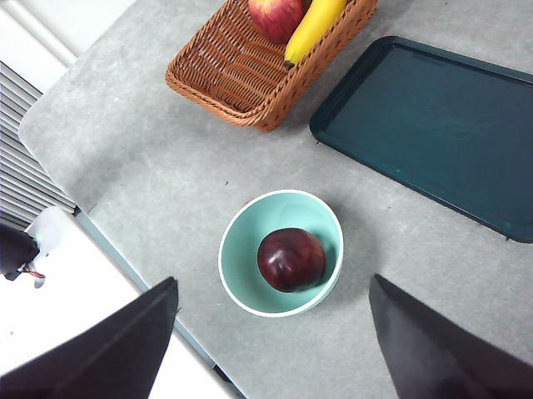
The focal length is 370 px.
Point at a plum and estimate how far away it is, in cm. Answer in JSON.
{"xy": [291, 259], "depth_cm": 32.6}
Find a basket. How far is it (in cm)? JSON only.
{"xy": [250, 71], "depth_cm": 53.1}
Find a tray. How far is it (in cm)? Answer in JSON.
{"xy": [434, 125], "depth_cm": 39.5}
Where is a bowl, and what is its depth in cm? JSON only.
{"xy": [241, 249], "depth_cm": 37.5}
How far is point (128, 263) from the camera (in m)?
0.468
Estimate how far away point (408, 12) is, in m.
0.481
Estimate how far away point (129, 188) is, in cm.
52.6
